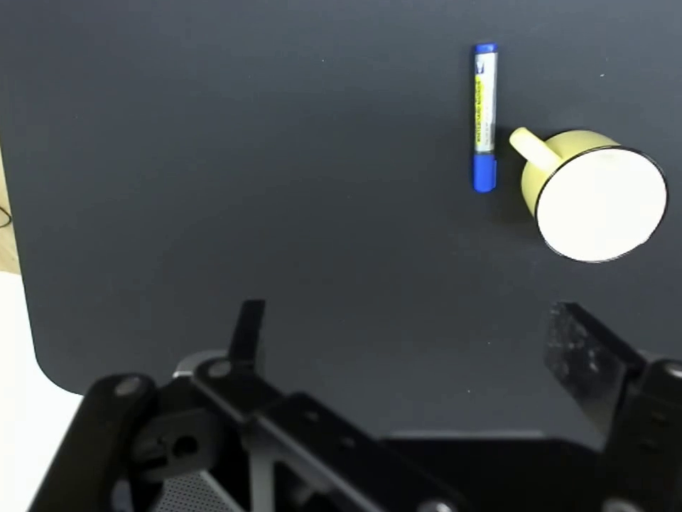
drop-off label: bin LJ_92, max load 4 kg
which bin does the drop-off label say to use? It says to use bin LJ_92.
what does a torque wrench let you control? how tightly a fastener is turned
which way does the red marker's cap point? the marker is blue, not red; its cap points down in the image
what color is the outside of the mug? pale yellow
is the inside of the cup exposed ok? No, it's blown out to nearly pure white.
Tell me if the whole marker at pixel (485, 114) is nearer to the camera than 80 centimetres. Answer yes or no. yes
